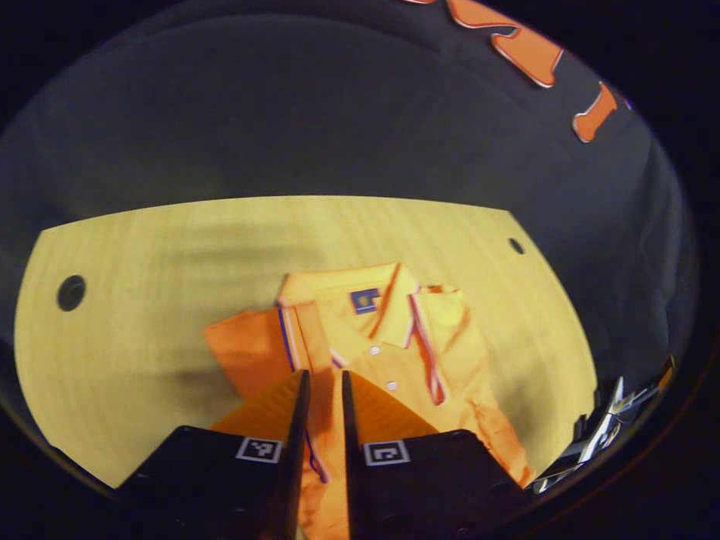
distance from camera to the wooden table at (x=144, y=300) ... 195 mm
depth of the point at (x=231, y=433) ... 68 mm
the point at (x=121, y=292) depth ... 185 mm
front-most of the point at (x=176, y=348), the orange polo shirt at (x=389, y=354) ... the point at (x=176, y=348)
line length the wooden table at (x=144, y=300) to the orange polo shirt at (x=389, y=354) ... 289 mm
